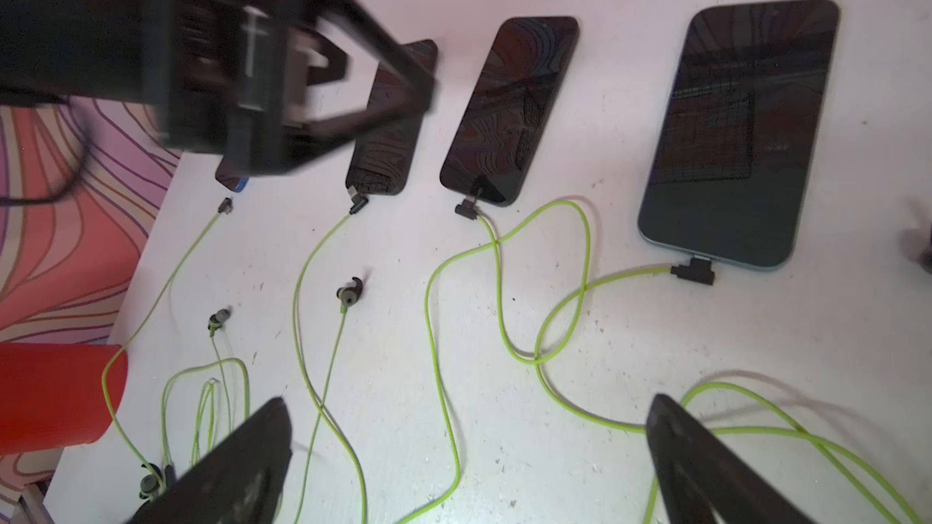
Along its longest axis, the phone @ (x=738, y=136) measures 15cm.
Seen from the camera, the phone @ (x=738, y=136) lies at a depth of 21cm.
